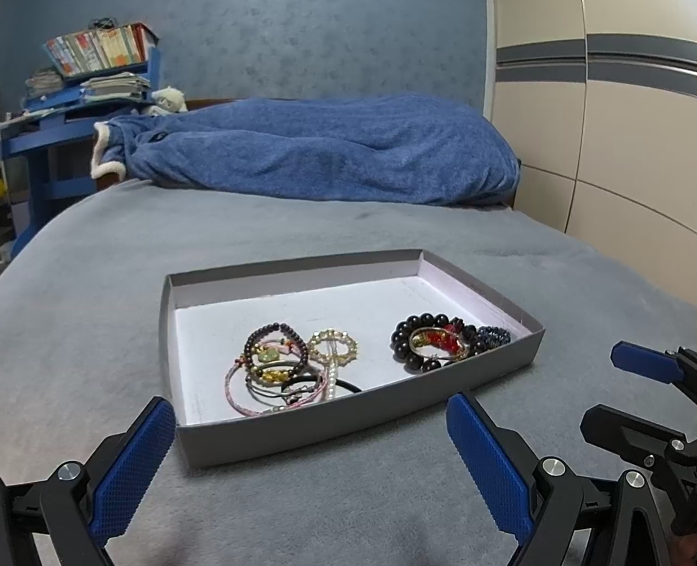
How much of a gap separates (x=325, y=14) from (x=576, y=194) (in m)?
1.576

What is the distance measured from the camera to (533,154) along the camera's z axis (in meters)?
1.571

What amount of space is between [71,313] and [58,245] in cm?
24.5

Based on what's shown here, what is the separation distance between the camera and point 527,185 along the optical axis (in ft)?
5.401

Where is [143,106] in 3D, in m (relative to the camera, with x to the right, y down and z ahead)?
(-0.941, -0.866, 1.239)

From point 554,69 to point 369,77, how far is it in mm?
1042

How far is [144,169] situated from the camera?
2.691ft

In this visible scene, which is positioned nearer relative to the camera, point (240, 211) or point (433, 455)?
point (433, 455)

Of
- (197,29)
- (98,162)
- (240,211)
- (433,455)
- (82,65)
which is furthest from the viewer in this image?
(197,29)

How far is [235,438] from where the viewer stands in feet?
0.481

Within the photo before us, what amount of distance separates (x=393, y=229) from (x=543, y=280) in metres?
0.296

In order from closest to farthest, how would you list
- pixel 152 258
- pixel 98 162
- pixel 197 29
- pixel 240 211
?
pixel 152 258 → pixel 240 211 → pixel 98 162 → pixel 197 29

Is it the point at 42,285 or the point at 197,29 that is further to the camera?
the point at 197,29

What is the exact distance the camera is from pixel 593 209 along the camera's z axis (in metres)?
1.221

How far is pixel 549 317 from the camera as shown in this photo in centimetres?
36.9

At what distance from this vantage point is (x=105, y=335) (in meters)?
0.238

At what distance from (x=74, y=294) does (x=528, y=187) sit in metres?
1.969

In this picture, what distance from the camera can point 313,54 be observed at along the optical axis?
1.519 m

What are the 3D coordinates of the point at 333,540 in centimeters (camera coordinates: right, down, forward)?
(-0.3, 11.8, 12.3)

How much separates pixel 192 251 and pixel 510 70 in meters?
2.112

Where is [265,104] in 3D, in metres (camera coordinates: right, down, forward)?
(-0.293, -0.680, 1.125)

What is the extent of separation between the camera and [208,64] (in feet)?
4.551

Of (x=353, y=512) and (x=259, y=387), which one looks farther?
(x=259, y=387)
